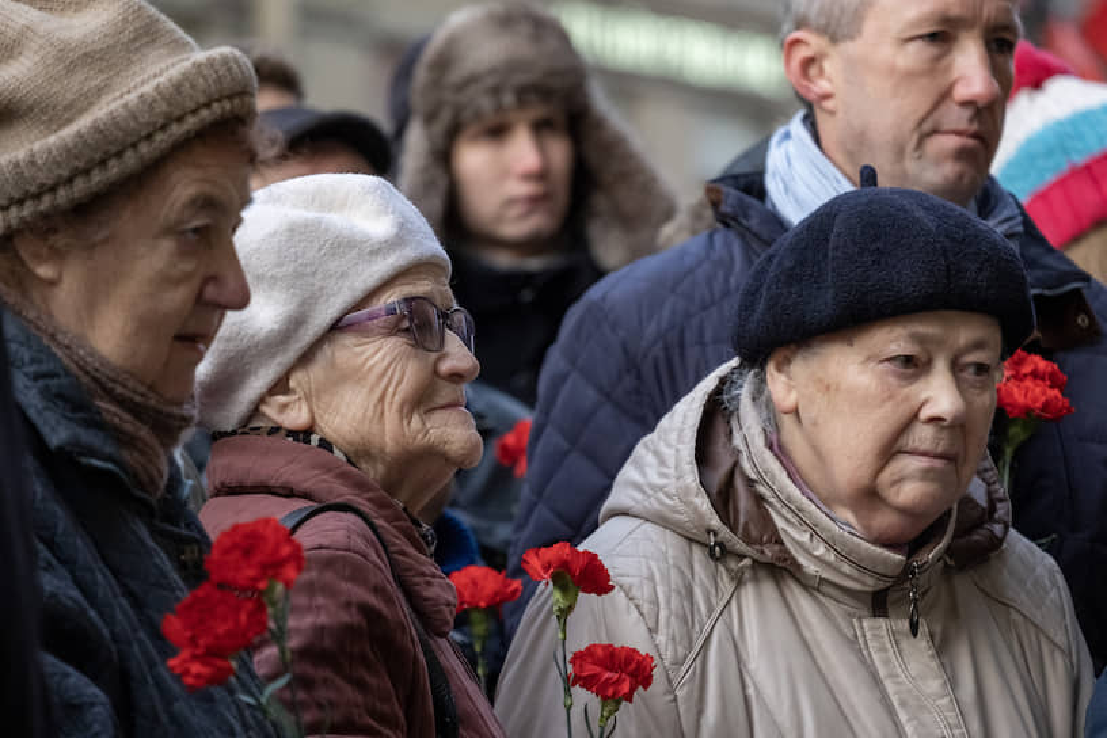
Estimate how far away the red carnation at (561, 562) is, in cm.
530.1
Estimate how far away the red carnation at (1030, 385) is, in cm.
673.0
